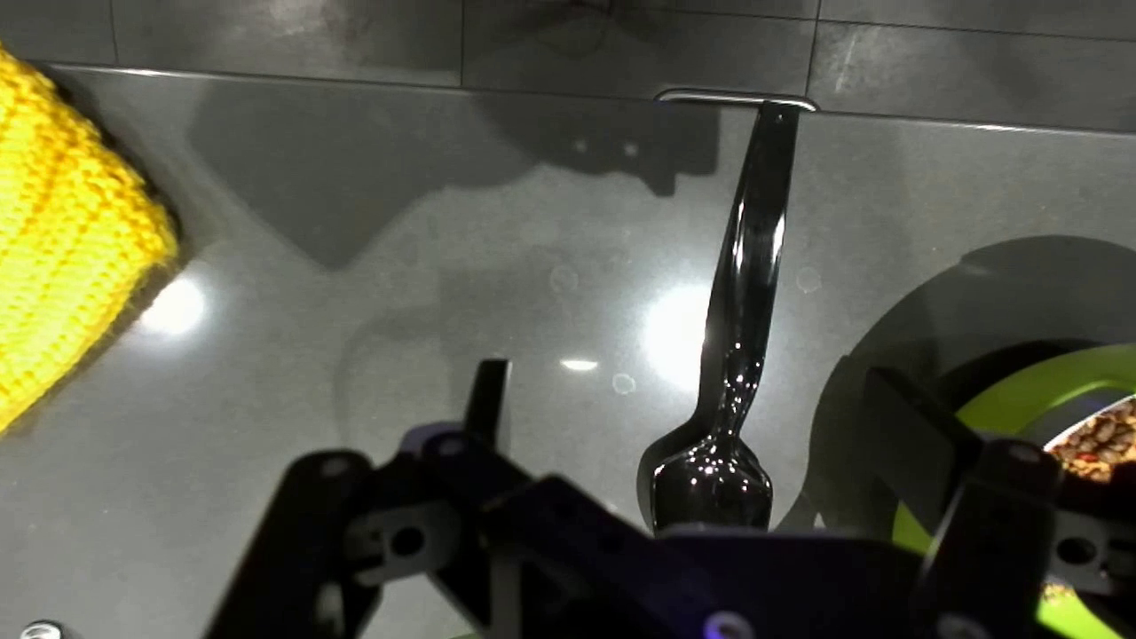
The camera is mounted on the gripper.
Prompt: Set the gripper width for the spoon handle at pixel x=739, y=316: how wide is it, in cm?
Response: about 2.6 cm

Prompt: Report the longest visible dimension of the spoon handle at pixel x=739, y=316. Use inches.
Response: about 5.9 in

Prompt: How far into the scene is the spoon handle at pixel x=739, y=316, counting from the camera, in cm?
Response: about 29.6 cm

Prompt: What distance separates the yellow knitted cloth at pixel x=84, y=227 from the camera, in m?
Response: about 0.268 m

